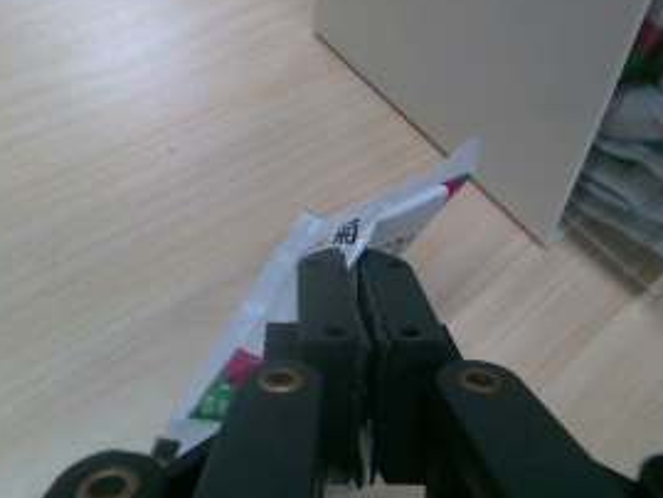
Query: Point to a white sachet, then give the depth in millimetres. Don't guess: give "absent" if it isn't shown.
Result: (356,255), 116 millimeters
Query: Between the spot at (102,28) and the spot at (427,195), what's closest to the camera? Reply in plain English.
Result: From the camera's viewpoint, the closer of the spot at (102,28) and the spot at (427,195) is the spot at (427,195).
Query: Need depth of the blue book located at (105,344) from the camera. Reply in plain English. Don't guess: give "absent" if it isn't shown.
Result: absent
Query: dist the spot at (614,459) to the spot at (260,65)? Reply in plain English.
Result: Measured point to point, the spot at (614,459) and the spot at (260,65) are 171 millimeters apart.
